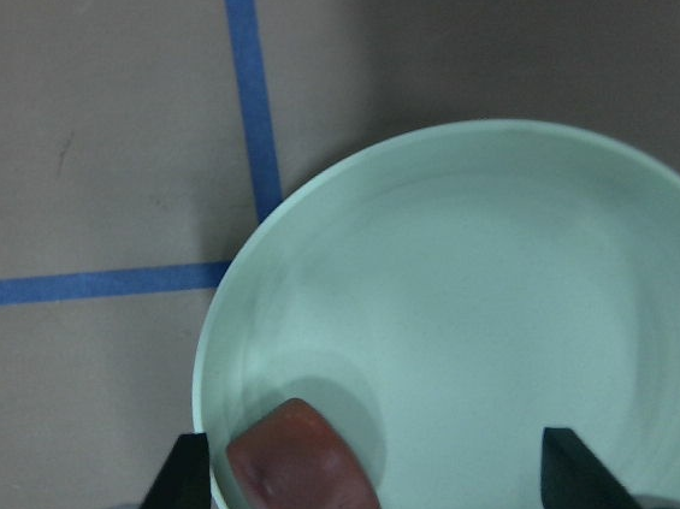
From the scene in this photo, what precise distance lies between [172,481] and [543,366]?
147 millimetres

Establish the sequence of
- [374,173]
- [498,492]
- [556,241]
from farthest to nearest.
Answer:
[498,492], [556,241], [374,173]

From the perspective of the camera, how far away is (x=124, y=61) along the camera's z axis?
189 mm

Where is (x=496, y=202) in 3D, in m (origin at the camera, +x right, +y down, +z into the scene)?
(0.055, -0.018, 0.197)

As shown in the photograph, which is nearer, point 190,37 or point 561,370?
point 190,37

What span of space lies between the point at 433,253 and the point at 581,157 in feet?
0.190

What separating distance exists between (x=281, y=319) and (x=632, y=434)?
142 millimetres

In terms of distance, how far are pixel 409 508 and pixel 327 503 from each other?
0.170 feet

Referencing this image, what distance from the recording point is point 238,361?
20.1 centimetres

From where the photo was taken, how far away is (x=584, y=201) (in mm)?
191

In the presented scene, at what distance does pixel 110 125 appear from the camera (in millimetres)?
194

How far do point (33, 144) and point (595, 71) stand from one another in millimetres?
198

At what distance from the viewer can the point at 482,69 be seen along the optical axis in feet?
0.632

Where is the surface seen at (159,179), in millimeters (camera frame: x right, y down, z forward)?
(-65, -27, 199)

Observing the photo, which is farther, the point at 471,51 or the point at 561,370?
the point at 561,370

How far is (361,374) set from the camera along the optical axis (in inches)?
8.39

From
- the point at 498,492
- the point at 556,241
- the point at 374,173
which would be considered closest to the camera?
the point at 374,173

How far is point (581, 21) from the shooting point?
0.622 feet

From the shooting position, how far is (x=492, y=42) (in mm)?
191

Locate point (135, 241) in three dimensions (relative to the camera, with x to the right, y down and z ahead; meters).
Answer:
(-0.075, -0.005, 0.204)

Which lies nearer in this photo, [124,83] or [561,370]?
[124,83]

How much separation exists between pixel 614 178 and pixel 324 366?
120mm

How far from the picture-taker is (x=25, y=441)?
0.221 m
